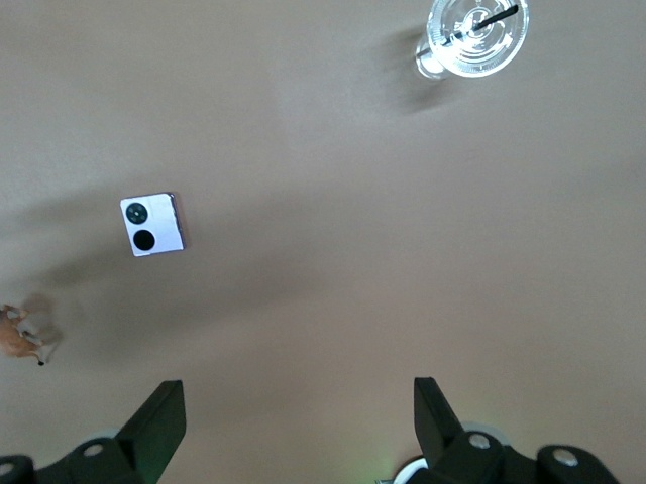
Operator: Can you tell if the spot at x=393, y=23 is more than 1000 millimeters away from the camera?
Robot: No.
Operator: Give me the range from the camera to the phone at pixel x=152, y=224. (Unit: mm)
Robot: 553 millimeters.
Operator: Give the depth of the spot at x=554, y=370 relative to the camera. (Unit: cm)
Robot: 62.8 centimeters.
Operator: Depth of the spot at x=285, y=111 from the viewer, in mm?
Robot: 531 millimeters.
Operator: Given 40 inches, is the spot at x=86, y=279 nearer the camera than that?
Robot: Yes.
